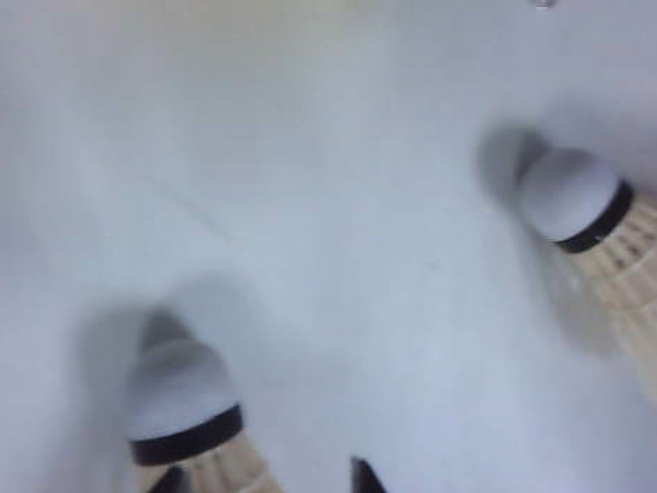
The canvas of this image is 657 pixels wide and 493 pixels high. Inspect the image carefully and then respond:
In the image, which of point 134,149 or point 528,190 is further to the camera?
point 528,190

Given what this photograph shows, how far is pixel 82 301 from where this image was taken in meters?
0.153

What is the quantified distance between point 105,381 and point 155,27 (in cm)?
8.6

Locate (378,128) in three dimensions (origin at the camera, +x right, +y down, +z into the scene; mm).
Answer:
(14, -32, 173)

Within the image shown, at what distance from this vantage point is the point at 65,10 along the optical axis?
141 millimetres

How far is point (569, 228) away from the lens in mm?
179

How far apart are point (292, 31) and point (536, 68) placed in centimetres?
7.6

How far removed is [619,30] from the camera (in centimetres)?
19.6

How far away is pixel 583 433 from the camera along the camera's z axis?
8.62 inches

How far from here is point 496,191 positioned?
0.623 feet

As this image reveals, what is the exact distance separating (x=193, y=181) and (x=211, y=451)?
6.4 cm

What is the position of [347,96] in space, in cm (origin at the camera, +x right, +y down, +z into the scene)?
(0.5, -4.0, 16.8)

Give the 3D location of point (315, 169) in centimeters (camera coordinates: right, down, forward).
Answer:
(-0.4, -2.1, 16.8)

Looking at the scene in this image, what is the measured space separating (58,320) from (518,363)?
0.446ft

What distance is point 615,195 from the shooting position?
0.575 feet

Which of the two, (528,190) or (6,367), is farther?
(528,190)

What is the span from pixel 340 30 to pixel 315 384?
0.096 meters

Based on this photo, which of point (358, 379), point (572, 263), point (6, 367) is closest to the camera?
point (6, 367)

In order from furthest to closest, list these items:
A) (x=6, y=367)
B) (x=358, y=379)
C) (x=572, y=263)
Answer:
1. (x=572, y=263)
2. (x=358, y=379)
3. (x=6, y=367)

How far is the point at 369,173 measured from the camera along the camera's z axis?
174mm

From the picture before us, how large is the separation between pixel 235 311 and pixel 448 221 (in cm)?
6.7

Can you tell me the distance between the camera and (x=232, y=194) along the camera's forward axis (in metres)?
0.162
